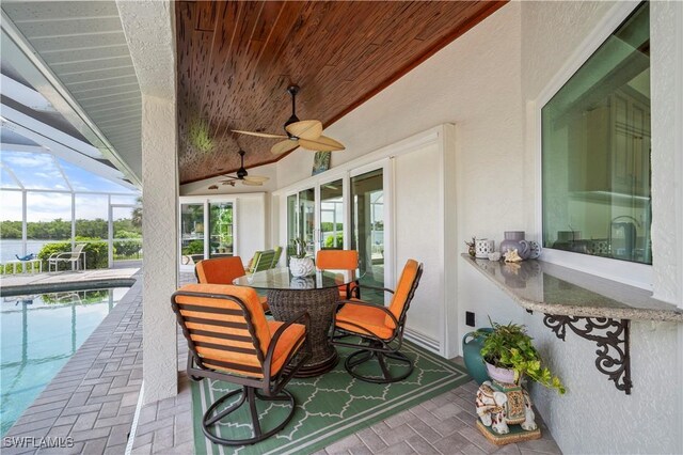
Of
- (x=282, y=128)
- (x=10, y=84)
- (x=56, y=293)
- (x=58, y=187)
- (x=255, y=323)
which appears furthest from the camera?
(x=58, y=187)

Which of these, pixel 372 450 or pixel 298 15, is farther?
pixel 298 15

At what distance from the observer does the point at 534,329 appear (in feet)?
6.89

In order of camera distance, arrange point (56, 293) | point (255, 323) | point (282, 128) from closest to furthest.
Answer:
point (255, 323), point (282, 128), point (56, 293)

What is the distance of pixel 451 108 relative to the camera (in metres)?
2.88

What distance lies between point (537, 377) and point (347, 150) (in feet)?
12.6

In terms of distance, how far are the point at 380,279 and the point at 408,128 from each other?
6.73 ft

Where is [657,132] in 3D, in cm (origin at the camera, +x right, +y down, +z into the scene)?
(103, -31, 92)

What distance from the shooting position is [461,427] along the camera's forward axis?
185 cm

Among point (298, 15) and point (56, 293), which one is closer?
point (298, 15)

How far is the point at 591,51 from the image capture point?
1471 millimetres

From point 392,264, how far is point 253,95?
2.76 metres

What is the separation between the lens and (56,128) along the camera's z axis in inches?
189

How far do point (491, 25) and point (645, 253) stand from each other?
2368mm

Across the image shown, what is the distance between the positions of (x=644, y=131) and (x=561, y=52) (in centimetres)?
92

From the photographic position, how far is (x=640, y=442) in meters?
1.04

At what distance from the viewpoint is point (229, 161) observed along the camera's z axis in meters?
7.39

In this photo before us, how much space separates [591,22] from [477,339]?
2092mm

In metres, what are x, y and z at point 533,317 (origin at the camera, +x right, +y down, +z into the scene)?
(1.43, 0.67, 2.12)

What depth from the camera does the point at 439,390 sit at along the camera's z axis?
7.45 ft

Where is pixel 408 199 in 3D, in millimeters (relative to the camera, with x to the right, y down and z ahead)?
(816, -346, 3461)

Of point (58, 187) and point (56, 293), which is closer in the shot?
point (56, 293)

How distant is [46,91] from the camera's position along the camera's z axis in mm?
2465
